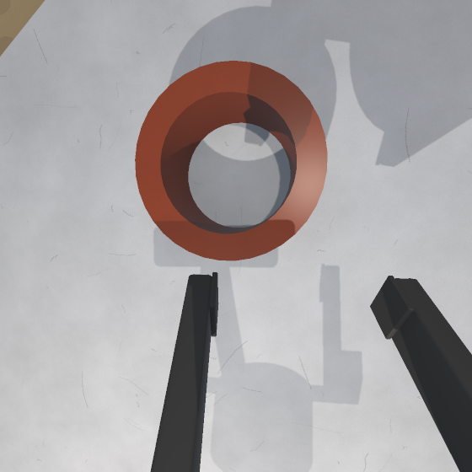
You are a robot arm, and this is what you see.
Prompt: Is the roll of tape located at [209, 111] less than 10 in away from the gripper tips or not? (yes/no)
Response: yes

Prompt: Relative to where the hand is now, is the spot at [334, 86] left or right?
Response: right

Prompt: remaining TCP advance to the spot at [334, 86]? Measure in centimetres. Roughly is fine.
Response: about 13 cm

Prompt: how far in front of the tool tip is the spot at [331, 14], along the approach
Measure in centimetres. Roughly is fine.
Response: about 15 cm

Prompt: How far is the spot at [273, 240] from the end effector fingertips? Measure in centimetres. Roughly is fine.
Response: about 4 cm

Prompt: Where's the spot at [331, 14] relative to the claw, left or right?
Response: right

